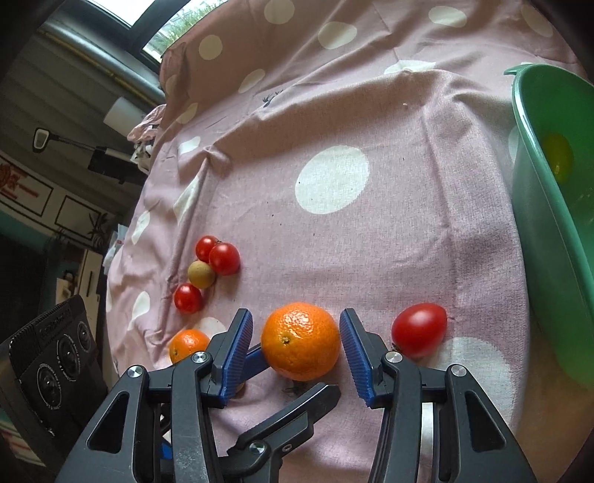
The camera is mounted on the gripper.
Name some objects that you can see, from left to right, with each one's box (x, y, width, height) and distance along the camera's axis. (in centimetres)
red tomato: [173, 283, 30, 31], 20.1 cm
small brown round fruit: [187, 260, 29, 29], 20.0 cm
red tomato: [195, 236, 24, 27], 20.8 cm
red tomato: [209, 243, 31, 33], 19.1 cm
red tomato: [391, 303, 56, 56], 9.5 cm

